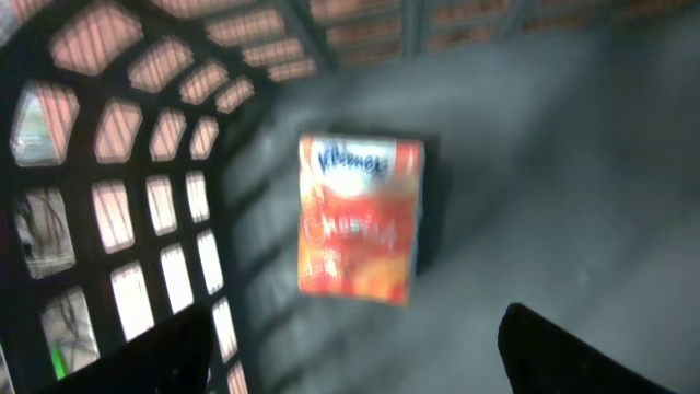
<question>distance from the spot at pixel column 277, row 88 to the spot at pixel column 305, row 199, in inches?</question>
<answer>2.3 inches</answer>
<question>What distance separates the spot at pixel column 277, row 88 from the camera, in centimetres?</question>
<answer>17.0 centimetres</answer>
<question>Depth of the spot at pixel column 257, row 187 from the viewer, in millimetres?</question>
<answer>186 millimetres</answer>
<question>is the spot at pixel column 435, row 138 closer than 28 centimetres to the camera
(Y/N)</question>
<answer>Y</answer>
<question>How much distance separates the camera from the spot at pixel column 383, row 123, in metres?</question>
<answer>0.174 metres</answer>
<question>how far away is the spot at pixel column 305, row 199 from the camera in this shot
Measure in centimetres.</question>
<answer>15.6 centimetres</answer>
